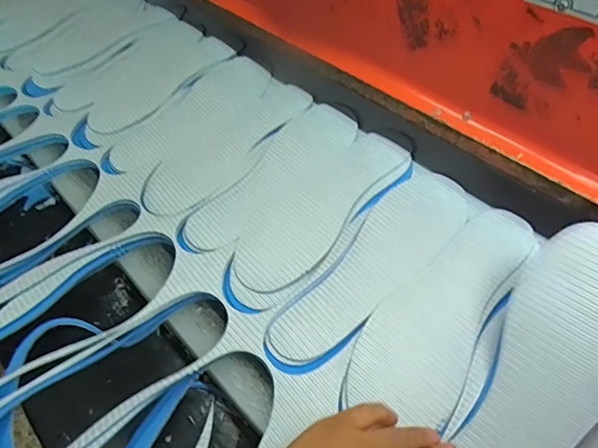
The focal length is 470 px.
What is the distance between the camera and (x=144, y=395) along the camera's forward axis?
1.243 ft

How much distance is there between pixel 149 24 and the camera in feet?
2.311

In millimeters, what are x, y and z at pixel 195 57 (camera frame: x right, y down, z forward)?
(-149, -239, 662)

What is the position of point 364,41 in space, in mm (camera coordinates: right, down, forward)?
(71, -199, 517)

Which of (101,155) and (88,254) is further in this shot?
(101,155)

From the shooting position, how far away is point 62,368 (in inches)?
14.86

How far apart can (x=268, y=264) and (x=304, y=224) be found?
60 mm

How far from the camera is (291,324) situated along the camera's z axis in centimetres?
43.1

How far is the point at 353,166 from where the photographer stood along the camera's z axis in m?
0.540

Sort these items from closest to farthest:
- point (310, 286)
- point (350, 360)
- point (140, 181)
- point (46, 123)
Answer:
point (350, 360)
point (310, 286)
point (140, 181)
point (46, 123)

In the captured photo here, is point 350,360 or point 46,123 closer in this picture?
point 350,360

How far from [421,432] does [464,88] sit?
1.035 feet

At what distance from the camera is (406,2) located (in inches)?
18.06

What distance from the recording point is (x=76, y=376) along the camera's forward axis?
40.4 centimetres

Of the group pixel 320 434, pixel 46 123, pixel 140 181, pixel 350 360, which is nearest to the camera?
pixel 320 434

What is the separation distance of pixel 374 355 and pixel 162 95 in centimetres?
43.7

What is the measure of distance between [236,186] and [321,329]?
19.6 centimetres

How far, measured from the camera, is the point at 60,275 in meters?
0.442

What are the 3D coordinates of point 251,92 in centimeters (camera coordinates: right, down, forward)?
(-6.6, -18.2, 64.0)

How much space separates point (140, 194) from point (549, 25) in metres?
0.429

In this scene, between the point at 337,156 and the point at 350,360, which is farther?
the point at 337,156

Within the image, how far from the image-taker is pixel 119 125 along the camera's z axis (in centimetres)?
61.0

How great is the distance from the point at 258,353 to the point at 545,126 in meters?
0.326
